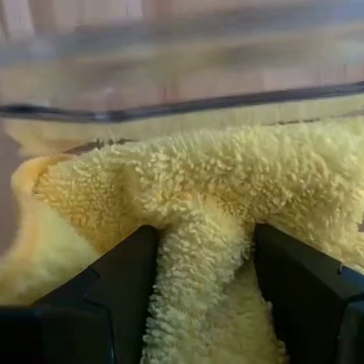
Should the end effector go left or right so it's aligned with the yellow towel @ 254,192?
=> right
Depth to the yellow towel @ 254,192, please. No need to be exact.
=> about 11 centimeters
